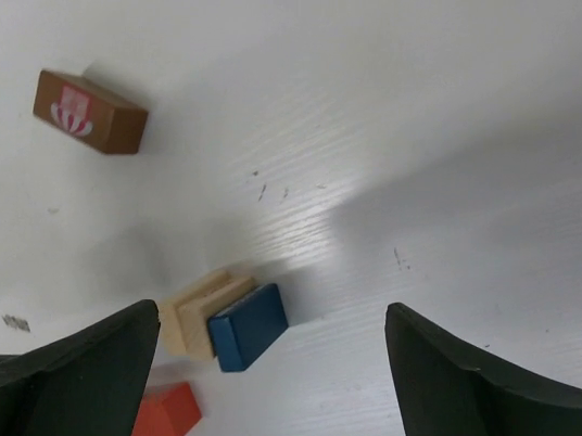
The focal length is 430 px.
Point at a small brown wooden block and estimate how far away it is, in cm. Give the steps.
Location: (90, 112)
Edges: (37, 86), (141, 139)
Apparent size = √((141 - 37)² + (139 - 86)²) = 117 px
Real size ≈ 6.8 cm
Distance = focal length · real size / apparent size = 430 · 6.8 / 117 = 25.0 cm
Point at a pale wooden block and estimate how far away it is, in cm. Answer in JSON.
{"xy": [191, 315], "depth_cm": 21.3}
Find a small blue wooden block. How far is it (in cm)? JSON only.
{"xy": [247, 329], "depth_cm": 21.7}
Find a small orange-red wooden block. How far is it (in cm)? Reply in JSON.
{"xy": [163, 414], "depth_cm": 27.6}
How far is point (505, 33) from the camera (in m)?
0.188
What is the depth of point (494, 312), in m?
0.216
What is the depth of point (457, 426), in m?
0.087
